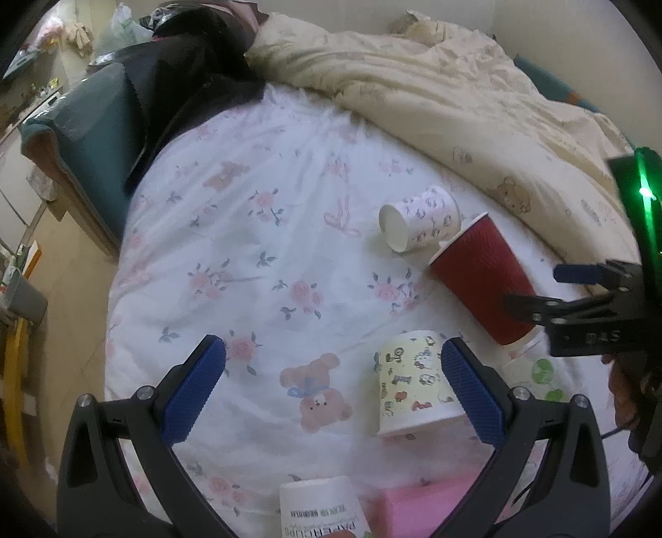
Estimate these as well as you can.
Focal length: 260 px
nearer the camera, the cartoon cup at (413, 385) or the floral sheet at (256, 256):
cartoon cup
extra depth of the spot at pixel (546, 270) over the spot at pixel (329, 371) (m):
0.054
the small patterned cup at (420, 223) depth (m):
0.233
the spot at pixel (345, 64) observed depth (m):
0.403
the spot at pixel (511, 287)-the spot at pixel (144, 162) closer to camera:
spot at pixel (511, 287)
distance camera to the spot at pixel (411, 58) (m):
0.451
